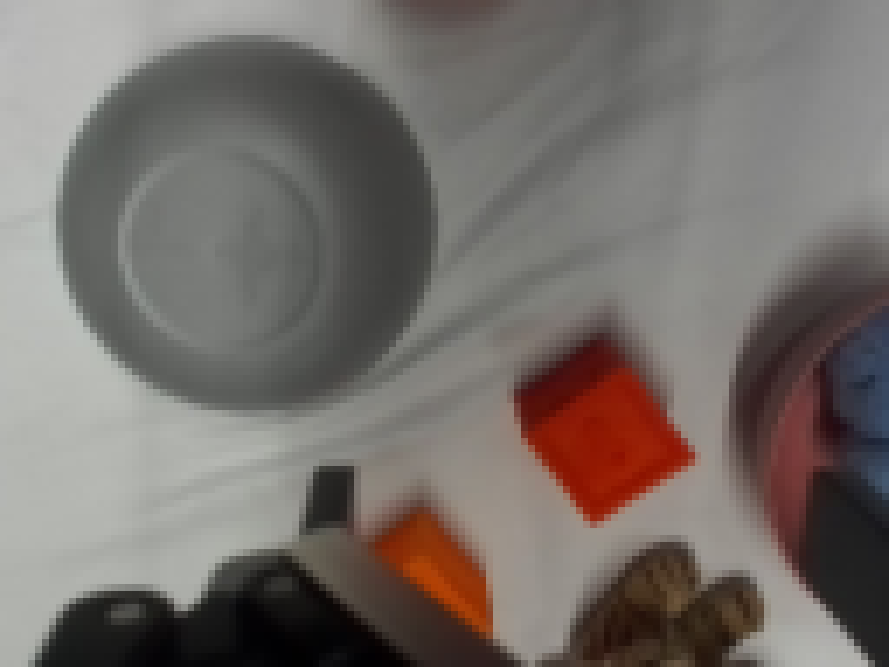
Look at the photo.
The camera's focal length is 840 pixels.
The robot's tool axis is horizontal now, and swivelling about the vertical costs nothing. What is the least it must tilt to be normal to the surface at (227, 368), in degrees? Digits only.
54
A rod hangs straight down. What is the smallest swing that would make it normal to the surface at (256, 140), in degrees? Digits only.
31
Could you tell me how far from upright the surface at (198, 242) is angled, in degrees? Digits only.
86
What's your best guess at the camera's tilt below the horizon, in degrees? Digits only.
77
